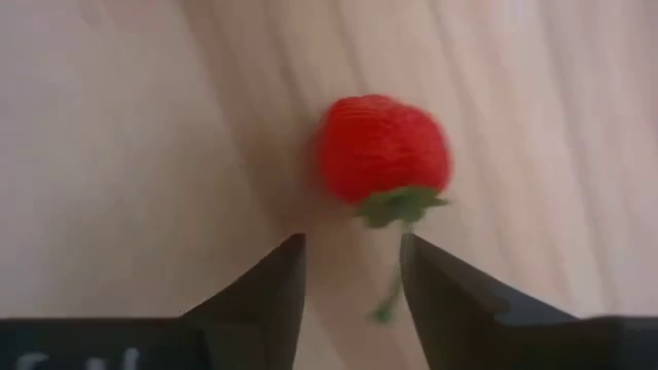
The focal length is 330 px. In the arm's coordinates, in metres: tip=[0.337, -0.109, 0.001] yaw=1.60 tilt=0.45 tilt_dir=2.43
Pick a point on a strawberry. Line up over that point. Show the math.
Strawberry: at (382, 149)
Going straight down, the gripper lands at: (339, 235)
Offset right in the image ~ 0.001 m
Offset up in the image ~ 0.029 m
Image right, in the arm's axes = (cos(yaw), sin(yaw)) = (cos(1.60), sin(1.60)) = (-0.029, 1.000)
Image up, in the arm's axes = (-sin(yaw), cos(yaw)) = (-1.000, -0.029)
Move = offset right * image right + offset up * image up = 0.001 * (-0.029, 1.000) + 0.029 * (-1.000, -0.029) = (-0.029, 0.000) m
Target = tip + move = (0.337, -0.109) + (-0.029, 0.000) = (0.308, -0.109) m
Length of the move = sqrt((-0.029)**2 + 0.000**2) = 0.029 m
Lined up before moving (within 0.02 m)? 0.029 >= 0.02, so no
